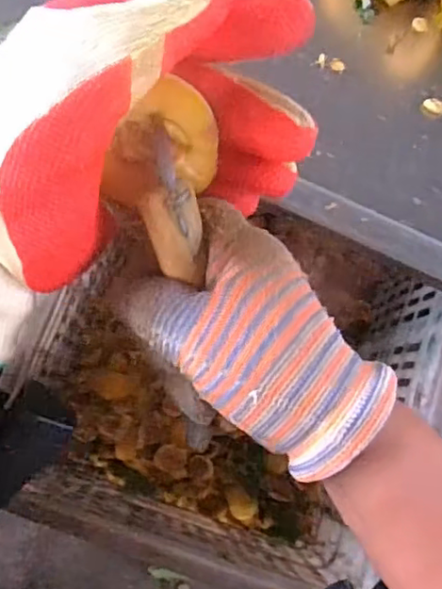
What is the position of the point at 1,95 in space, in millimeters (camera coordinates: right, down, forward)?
(-79, -71, 215)

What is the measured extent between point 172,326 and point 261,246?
1.98 inches

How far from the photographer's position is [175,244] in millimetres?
247

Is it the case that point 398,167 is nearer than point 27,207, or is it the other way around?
point 27,207

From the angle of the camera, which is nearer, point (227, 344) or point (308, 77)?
point (227, 344)

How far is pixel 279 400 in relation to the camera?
0.228 m

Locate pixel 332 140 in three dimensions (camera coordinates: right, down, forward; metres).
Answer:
(0.079, -0.109, 0.437)

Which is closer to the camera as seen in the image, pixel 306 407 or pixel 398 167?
pixel 306 407

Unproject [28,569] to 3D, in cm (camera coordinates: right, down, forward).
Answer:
(-23.7, 33.8, 72.8)

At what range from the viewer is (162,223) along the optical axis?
24.4cm

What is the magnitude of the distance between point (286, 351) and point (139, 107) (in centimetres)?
11.1

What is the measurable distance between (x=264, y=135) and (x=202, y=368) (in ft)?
0.324

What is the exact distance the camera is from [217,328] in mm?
231

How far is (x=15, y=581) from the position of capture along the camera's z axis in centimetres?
70.5

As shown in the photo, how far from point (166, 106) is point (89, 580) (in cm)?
67.4

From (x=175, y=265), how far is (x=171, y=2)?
9.8cm

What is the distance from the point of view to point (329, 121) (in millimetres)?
440

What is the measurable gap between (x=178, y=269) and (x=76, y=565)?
0.634 m

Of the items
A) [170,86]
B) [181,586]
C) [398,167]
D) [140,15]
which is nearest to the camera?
[140,15]

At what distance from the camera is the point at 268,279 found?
0.781 ft

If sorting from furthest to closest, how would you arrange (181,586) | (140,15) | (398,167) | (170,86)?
(181,586) > (398,167) > (170,86) > (140,15)

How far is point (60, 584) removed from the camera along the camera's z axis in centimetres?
72.3

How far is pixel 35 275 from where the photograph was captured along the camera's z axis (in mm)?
233
